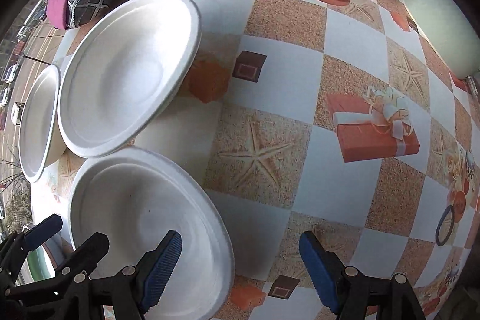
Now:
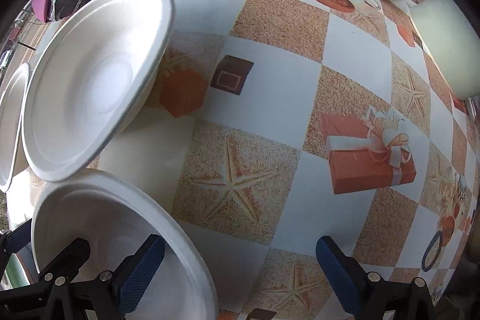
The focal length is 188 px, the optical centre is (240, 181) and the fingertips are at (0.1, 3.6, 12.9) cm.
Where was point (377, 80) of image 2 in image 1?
[375, 63]
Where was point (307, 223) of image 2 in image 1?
[324, 189]
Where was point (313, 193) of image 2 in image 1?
[325, 161]
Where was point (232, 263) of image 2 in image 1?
[257, 227]
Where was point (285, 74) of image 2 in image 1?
[293, 63]
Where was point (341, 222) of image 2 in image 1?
[353, 188]
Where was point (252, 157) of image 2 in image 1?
[271, 132]
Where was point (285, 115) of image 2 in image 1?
[296, 96]
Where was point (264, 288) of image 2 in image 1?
[288, 253]
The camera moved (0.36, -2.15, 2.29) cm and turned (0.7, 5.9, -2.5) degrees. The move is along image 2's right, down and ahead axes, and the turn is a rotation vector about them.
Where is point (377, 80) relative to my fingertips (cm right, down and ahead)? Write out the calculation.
Match in image 1: (375, 63)
Lens distortion: too large to triangulate
Estimated depth ≈ 11.6 cm
Right of the camera ≈ 12.4 cm
Down from the camera ≈ -9.2 cm
Offset = (right, down, depth) − fingertips = (12.4, -9.2, 11.6) − (0.1, 3.6, 12.9) = (12.3, -12.8, -1.3) cm
Would the fingertips close on that exact spot? no
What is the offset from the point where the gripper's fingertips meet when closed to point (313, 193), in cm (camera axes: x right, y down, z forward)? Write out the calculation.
Match in image 1: (325, 161)
Lens distortion: too large to triangulate
Estimated depth ≈ 13.2 cm
Right of the camera ≈ 5.4 cm
Down from the camera ≈ 0.9 cm
Offset = (right, down, depth) − fingertips = (5.4, 0.9, 13.2) − (0.1, 3.6, 12.9) = (5.3, -2.7, 0.3) cm
Would the fingertips close on that exact spot? no
